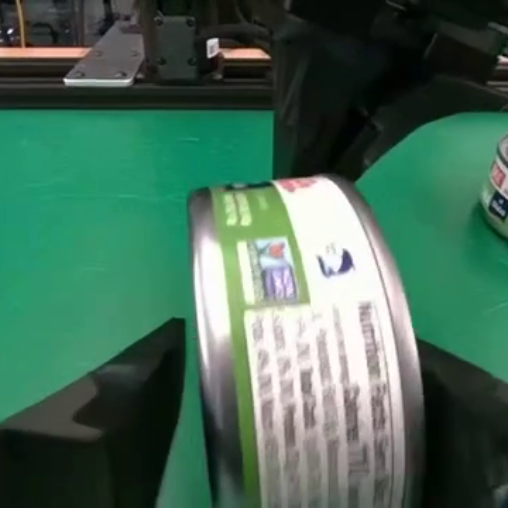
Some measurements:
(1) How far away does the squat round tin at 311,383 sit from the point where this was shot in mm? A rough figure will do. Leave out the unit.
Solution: 70
